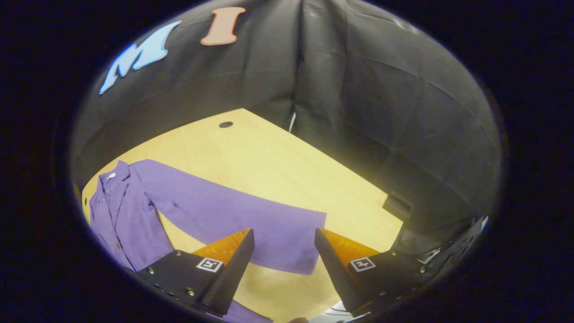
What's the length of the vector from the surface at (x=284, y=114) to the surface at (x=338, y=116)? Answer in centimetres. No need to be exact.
About 29 cm.
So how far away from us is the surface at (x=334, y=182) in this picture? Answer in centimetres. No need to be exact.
About 31 cm.
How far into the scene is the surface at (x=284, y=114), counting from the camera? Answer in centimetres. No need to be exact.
About 72 cm.
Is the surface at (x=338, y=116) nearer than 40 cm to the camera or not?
No.
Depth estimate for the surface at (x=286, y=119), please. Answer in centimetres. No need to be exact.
About 75 cm.
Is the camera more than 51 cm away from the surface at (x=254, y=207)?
No.
